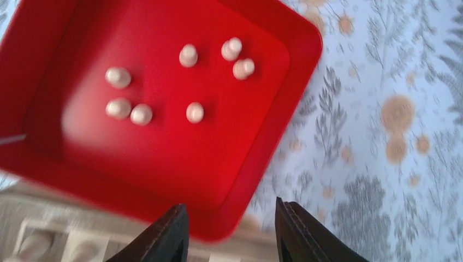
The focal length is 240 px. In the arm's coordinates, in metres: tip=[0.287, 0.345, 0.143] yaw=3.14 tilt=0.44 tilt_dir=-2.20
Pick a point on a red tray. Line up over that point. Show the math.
Red tray: at (137, 168)
Spot straight below the gripper: (202, 156)
Error right in the picture ≈ -0.058 m
Error up in the picture ≈ -0.008 m
Picture right, in the arm's axes = (cos(yaw), sin(yaw)) = (cos(3.14), sin(3.14)) = (-1.000, 0.002)
Picture up, in the arm's axes = (-sin(yaw), cos(yaw)) = (-0.002, -1.000)
Move = error right × picture right + error up × picture up = -0.058 × (-1.000, 0.002) + (-0.008) × (-0.002, -1.000) = (0.058, 0.008) m
Goal = tip + move = (0.287, 0.345) + (0.058, 0.008) = (0.345, 0.353) m
Length of the move = √(0.058² + 0.008²) = 0.059 m
Lined up to begin with (within 0.02 m)? 0.059 ≥ 0.02, so no
